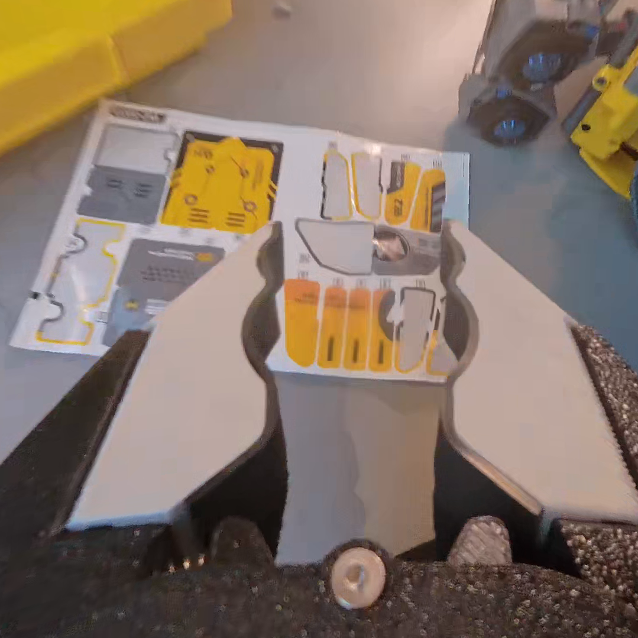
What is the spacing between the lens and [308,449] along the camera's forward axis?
20.1 cm

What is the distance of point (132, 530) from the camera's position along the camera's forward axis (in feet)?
0.218

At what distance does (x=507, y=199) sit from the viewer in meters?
0.238

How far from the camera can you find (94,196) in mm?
233

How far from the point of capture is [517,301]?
9.7 centimetres

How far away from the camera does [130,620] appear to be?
5.4cm

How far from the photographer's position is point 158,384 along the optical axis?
0.086m

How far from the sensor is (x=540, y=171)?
0.243 m

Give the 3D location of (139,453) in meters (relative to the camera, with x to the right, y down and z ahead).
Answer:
(-0.025, 0.019, 0.075)

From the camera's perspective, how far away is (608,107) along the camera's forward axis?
20.7cm
